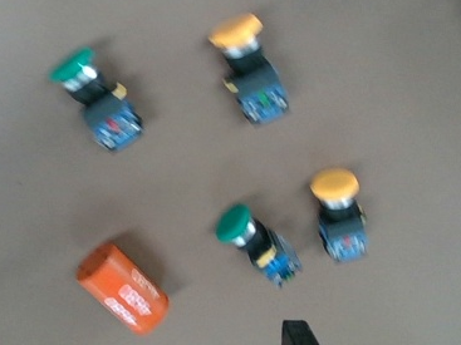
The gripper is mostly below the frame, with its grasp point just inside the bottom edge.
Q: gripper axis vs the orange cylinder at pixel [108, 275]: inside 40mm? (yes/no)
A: No.
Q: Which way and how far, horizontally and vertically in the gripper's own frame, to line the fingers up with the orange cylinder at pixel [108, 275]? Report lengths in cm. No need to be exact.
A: Left by 4cm, down by 7cm.
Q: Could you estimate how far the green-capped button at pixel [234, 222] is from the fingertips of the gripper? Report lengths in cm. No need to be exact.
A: ~27cm.
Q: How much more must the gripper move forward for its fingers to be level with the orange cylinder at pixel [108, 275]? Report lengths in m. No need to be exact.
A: ~0.25m.
